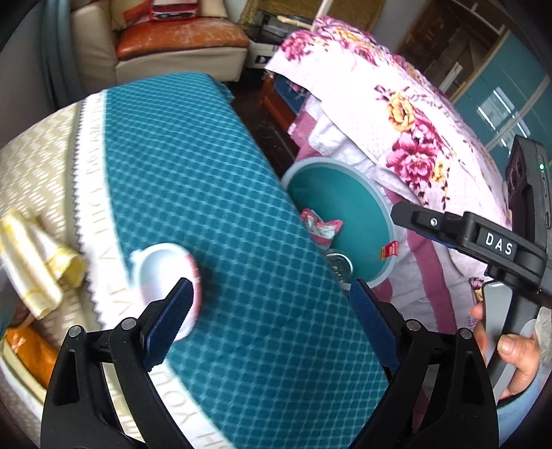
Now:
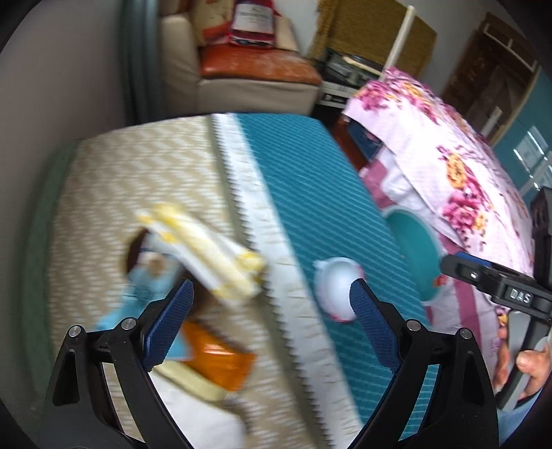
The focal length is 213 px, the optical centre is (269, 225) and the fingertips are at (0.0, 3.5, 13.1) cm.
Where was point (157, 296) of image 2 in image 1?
out of view
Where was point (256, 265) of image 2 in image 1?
[60, 264]
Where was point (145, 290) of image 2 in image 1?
out of view
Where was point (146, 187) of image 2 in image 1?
[16, 194]
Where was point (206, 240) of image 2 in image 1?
[25, 243]
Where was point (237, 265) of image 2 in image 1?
[50, 266]
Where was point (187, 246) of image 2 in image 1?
[9, 253]
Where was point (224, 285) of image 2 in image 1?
[30, 291]
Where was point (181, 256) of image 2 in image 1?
[4, 265]
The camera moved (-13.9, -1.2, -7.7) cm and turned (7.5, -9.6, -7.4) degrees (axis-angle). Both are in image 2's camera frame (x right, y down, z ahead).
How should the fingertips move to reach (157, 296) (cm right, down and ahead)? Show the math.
In image 1: out of view, so can't triangulate
Estimated depth ≈ 14.2 cm
Right of the camera ≈ -8.8 cm
Down from the camera ≈ 5.5 cm
Offset = (right, down, depth) − fingertips = (-8.8, 5.5, 14.2) − (0.0, 3.5, 13.1) = (-8.8, 2.0, 1.1) cm
Between the fingers? no
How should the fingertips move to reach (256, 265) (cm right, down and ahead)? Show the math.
In image 1: (60, 264)
Lens distortion: too large to triangulate
Estimated depth ≈ 20.9 cm
Right of the camera = (x − centre x) × depth / focal length = (256 − 269) × 20.9 / 213 = -1.3 cm
Down from the camera = (y − centre y) × depth / focal length = (265 − 225) × 20.9 / 213 = 3.9 cm
Offset = (right, down, depth) − fingertips = (-1.3, 3.9, 20.9) − (0.0, 3.5, 13.1) = (-1.3, 0.4, 7.8) cm
Between the fingers? no
